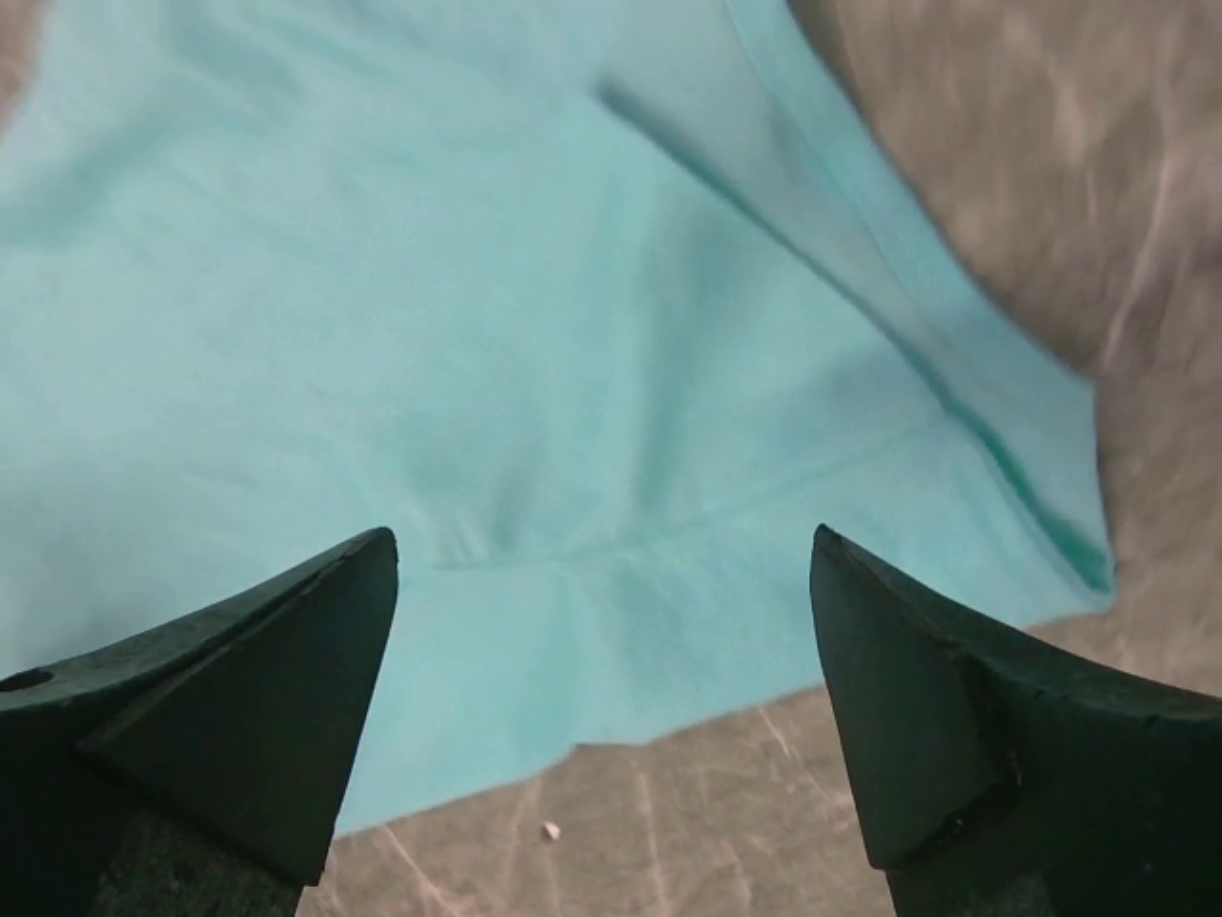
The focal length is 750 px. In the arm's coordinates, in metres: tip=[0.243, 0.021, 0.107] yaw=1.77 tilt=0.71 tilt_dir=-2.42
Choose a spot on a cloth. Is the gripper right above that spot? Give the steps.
Cloth: at (499, 285)
Going straight down, the gripper lands at: (736, 433)
Gap right in the picture ≈ -0.085 m
Gap up in the picture ≈ 0.044 m
Picture right, in the arm's axes = (cos(yaw), sin(yaw)) = (cos(1.77), sin(1.77)) = (-0.198, 0.980)
Picture up, in the arm's axes = (-sin(yaw), cos(yaw)) = (-0.980, -0.198)
Move = gap right * picture right + gap up * picture up = -0.085 * (-0.198, 0.980) + 0.044 * (-0.980, -0.198) = (-0.026, -0.092) m
Goal = tip + move = (0.243, 0.021) + (-0.026, -0.092) = (0.217, -0.071) m
Length of the move = sqrt((-0.026)^2 + (-0.092)^2) = 0.096 m
Lined up (within 0.02 m)? 0.096 >= 0.02, so no
